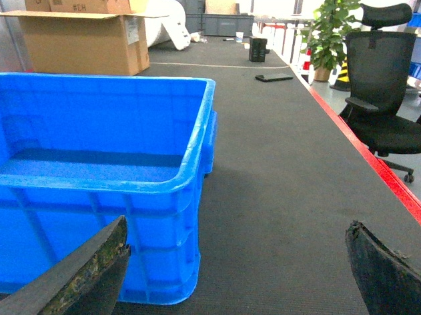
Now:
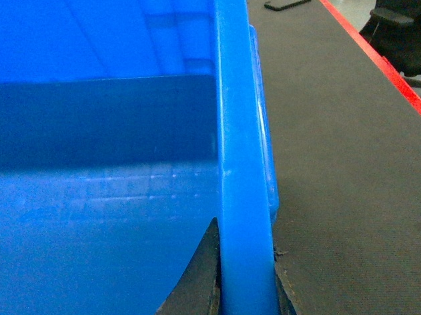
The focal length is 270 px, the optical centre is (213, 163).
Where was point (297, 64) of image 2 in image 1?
[271, 113]
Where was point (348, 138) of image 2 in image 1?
[300, 157]
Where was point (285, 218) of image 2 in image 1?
[238, 195]
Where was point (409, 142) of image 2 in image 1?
[345, 163]
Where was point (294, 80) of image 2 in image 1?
[267, 122]
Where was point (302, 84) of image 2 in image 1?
[272, 124]
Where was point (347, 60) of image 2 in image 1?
[311, 115]
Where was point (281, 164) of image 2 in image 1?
[243, 166]
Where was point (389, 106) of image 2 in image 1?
[337, 143]
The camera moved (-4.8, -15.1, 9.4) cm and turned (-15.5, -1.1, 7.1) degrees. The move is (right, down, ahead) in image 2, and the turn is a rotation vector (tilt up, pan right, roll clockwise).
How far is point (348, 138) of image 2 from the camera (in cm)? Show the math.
Match in image 1: (300, 157)
Lens distortion: small
Corrected for the turn = (300, 157) rotated by (15.5, 1.1, -7.1) degrees = (304, 70)
Disparity in y = 70 - 138 = -68 px
Pixels from centre = 70 - 163 = -93 px
Depth = (focal length * move down - pixels from centre * move ahead) / disparity = (270 * (-15.1) - (-93) * 9.4) / (-68) = (-4077 - (-874.2)) / (-68) = -3202.8 / (-68) = 47.1 cm
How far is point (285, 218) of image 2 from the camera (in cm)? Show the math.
Match in image 1: (238, 195)
Lens distortion: small
Corrected for the turn = (238, 195) rotated by (15.5, 1.1, -7.1) degrees = (243, 118)
Disparity in y = 118 - 218 = -100 px
Pixels from centre = 118 - 163 = -45 px
Depth = (focal length * move down - pixels from centre * move ahead) / disparity = (270 * (-15.1) - (-45) * 9.4) / (-100) = (-4077 - (-423)) / (-100) = -3654 / (-100) = 36.5 cm
